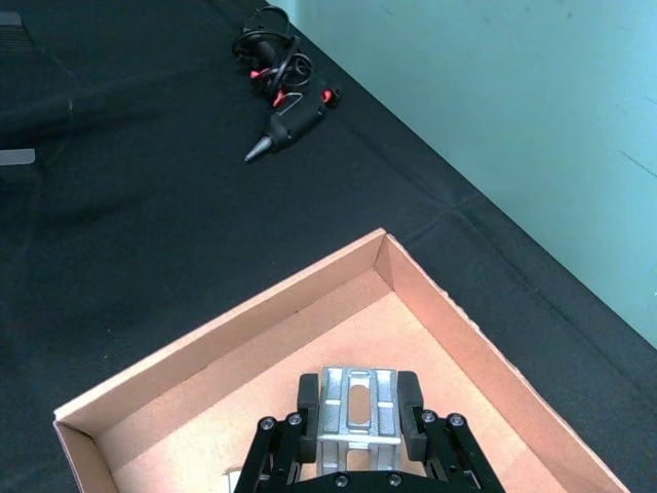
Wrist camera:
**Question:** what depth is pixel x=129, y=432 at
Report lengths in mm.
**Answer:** 214

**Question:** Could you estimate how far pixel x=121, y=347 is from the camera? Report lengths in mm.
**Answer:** 240

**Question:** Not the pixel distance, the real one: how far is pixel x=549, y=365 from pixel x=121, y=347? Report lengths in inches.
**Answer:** 10.8

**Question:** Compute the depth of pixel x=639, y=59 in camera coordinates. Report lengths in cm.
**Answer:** 44.1

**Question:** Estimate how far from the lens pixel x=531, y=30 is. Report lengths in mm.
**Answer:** 519

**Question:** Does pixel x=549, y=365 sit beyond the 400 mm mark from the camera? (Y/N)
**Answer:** N.

